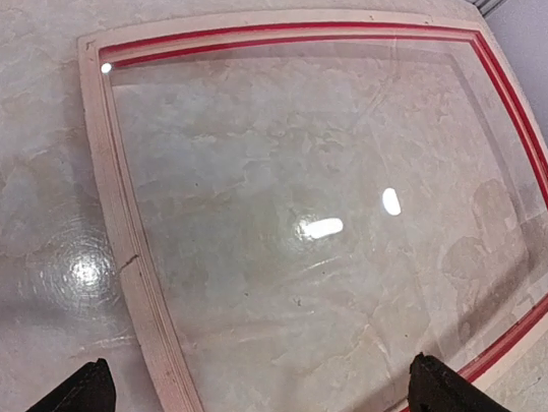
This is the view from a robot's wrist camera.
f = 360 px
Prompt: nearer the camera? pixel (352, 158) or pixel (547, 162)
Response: pixel (352, 158)

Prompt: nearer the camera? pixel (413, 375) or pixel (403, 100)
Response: pixel (413, 375)

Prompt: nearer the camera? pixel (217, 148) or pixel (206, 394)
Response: pixel (206, 394)

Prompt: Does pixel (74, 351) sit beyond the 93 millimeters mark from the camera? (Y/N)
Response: Y

